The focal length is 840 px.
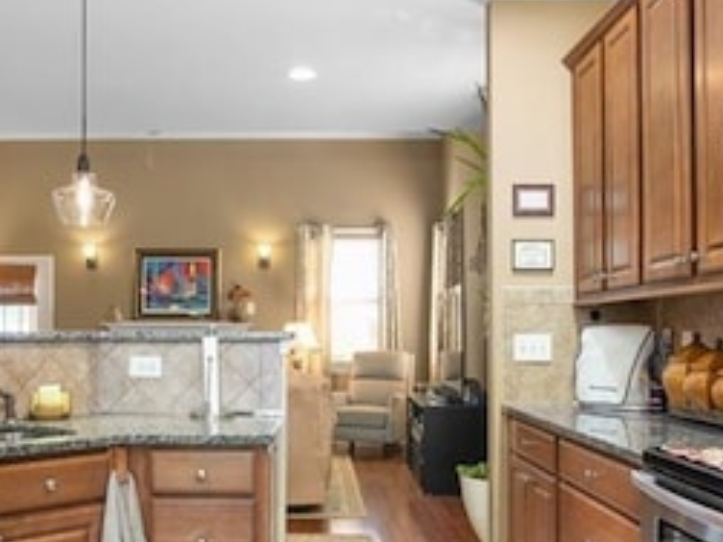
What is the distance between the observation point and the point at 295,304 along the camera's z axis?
341 inches

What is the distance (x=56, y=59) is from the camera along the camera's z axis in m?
5.24

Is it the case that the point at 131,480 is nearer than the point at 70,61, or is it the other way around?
the point at 131,480

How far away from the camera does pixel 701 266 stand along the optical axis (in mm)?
2664

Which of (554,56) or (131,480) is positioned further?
(554,56)

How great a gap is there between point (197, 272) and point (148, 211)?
2.64ft

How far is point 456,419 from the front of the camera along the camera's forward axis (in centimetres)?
631

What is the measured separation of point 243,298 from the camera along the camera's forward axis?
837cm

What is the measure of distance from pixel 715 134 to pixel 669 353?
1146 mm

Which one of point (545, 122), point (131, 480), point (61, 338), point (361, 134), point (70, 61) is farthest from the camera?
point (361, 134)

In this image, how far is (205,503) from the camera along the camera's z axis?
255 centimetres

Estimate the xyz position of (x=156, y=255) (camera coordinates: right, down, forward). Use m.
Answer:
(-2.15, -0.15, 8.60)

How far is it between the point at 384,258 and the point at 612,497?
20.8ft

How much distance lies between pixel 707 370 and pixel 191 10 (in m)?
3.05

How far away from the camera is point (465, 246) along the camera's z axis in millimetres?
6813

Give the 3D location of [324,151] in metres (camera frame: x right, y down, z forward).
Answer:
(-0.43, -1.20, 8.84)

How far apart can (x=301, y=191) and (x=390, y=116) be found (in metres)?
2.06

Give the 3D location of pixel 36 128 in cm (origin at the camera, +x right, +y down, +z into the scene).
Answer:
(-288, -124, 727)

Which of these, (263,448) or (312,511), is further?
(312,511)

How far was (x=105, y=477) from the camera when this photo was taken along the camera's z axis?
2.45 metres

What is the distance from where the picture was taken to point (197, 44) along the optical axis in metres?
5.04

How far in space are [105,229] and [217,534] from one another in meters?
6.47

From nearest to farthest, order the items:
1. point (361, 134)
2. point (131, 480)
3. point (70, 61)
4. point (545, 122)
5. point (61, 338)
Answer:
point (131, 480) < point (61, 338) < point (545, 122) < point (70, 61) < point (361, 134)
